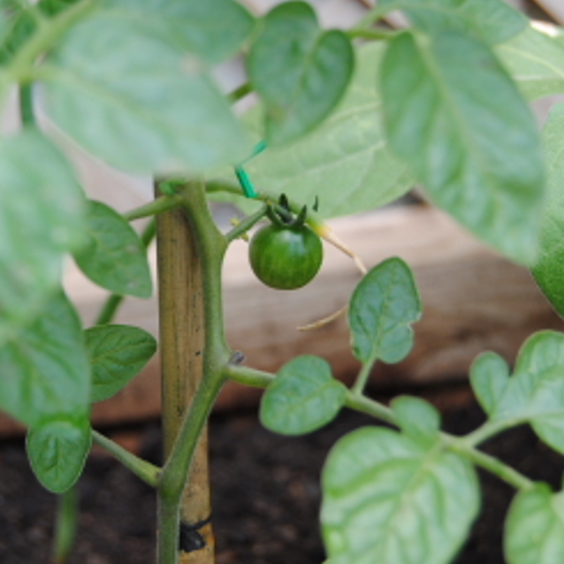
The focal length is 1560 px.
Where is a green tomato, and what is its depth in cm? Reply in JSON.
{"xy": [286, 256], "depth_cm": 41.2}
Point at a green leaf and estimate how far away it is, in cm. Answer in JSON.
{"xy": [466, 136], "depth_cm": 31.0}
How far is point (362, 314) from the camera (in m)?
0.387
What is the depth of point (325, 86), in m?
0.326
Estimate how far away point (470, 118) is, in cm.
31.1
